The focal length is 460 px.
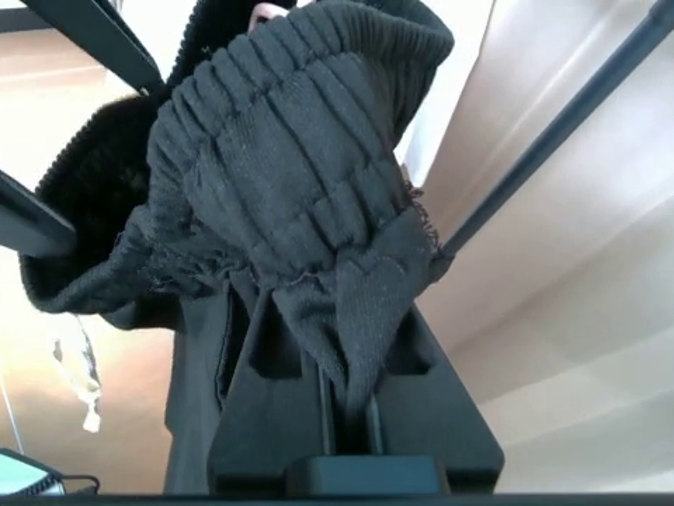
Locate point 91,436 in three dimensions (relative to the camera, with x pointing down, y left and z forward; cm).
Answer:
(43.2, 57.5, 100.2)

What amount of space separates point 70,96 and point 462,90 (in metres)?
1.435

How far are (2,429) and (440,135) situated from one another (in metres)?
1.110

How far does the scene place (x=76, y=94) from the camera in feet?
4.986

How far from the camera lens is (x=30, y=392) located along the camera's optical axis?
3.282ft

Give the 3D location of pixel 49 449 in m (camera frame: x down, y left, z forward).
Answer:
(0.449, 0.655, 0.961)

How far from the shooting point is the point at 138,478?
3.295ft

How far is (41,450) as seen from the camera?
3.126ft

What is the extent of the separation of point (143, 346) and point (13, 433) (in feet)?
1.130

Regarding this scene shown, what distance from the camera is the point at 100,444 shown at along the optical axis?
39.61 inches

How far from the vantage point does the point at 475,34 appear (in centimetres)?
62.9

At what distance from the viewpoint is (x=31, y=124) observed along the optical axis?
54.97 inches

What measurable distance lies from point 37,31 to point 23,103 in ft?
1.313

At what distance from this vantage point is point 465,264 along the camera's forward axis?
0.863 meters

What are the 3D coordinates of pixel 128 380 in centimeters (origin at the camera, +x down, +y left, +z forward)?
(32.4, 53.1, 110.0)

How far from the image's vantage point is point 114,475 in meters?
0.988
